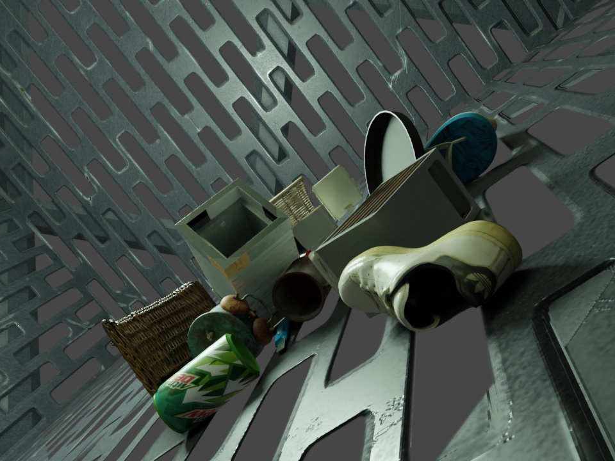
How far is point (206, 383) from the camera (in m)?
0.845
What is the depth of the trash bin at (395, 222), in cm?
82.2
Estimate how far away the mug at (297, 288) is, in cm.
102.7
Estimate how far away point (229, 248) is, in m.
1.032
